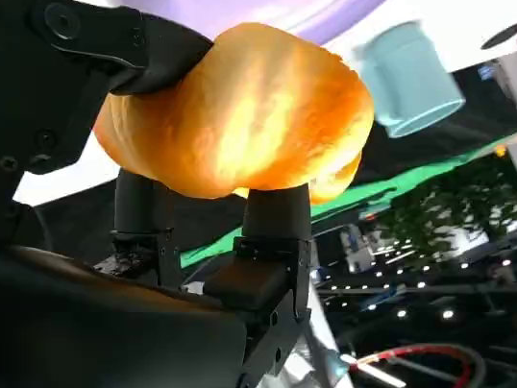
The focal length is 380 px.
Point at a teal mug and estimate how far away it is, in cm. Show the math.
Location: (416, 94)
Edges: (379, 34), (428, 125)
Apparent size = sqrt((428 - 379)^2 + (125 - 34)^2) = 103 px
Physical size: about 11.0 cm
Distance from the camera = focal length * physical size / apparent size = 380 * 11.0 / 103 = 40.6 cm
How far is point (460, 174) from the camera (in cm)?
405.8
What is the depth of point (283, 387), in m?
1.621
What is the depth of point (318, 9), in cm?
28.5
